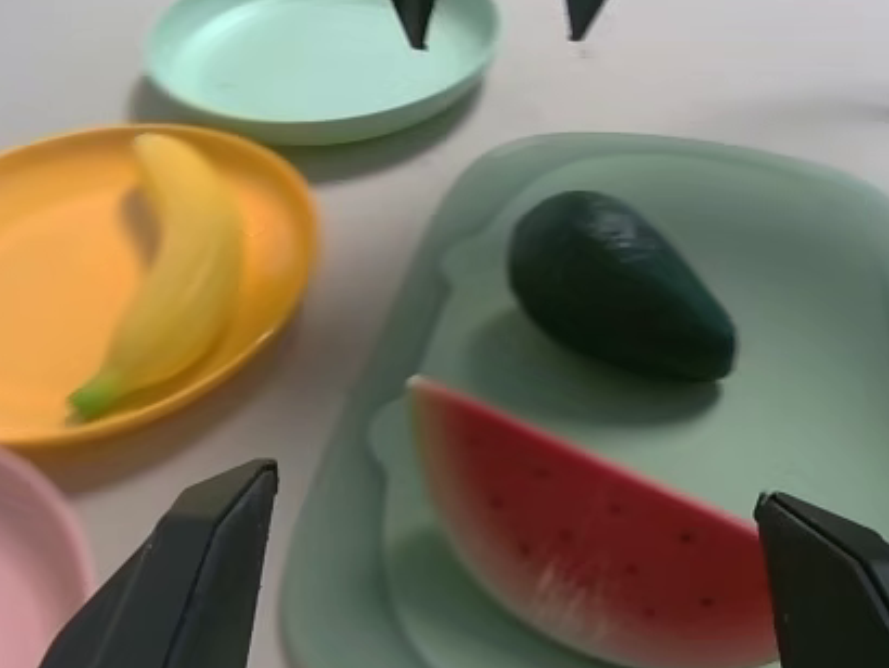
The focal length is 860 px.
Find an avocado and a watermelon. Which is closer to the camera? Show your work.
Avocado: pixel (599, 278), depth ≈ 30.0 cm
Watermelon: pixel (608, 560), depth ≈ 22.7 cm
Compare the depths: 22.7 < 30.0
Closer: watermelon
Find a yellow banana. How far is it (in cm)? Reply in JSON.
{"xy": [178, 311], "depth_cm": 32.6}
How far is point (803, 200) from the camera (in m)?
0.394
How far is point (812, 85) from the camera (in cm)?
46.1
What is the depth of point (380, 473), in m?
0.303
